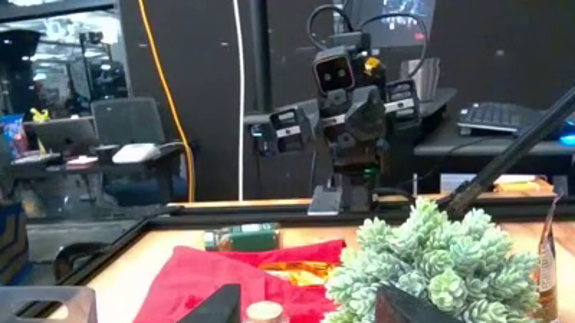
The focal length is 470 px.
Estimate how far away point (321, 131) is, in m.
0.584
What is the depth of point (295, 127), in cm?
60.1
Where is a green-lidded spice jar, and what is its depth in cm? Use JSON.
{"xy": [249, 237], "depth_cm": 70.7}
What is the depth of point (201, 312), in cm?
8.9
